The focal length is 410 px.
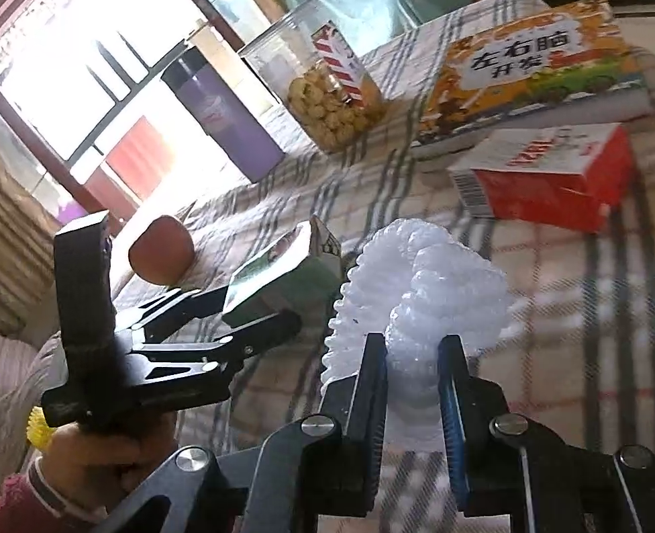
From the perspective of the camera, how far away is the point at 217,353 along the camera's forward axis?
23.1 centimetres

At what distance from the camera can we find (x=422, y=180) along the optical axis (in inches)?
10.99

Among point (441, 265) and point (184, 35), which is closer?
point (441, 265)

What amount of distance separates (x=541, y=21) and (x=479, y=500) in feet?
1.17

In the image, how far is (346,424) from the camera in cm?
8.4

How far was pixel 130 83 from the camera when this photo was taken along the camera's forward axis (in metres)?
2.80

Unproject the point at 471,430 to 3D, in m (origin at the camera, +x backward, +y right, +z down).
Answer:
(-0.074, 0.027, 0.033)

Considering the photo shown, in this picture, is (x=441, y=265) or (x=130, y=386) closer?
(x=441, y=265)

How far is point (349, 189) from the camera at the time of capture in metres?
0.34

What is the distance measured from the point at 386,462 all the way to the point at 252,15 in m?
2.65

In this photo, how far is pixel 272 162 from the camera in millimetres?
535

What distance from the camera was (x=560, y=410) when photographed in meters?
0.12

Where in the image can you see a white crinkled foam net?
(427, 275)

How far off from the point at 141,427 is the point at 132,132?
3.33m

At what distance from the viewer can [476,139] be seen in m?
0.23

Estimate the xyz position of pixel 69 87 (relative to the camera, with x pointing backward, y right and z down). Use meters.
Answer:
(-2.589, -2.130, -1.319)

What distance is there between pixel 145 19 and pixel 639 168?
138.38 inches

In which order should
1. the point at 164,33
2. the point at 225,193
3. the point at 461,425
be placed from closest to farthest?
the point at 461,425 < the point at 225,193 < the point at 164,33
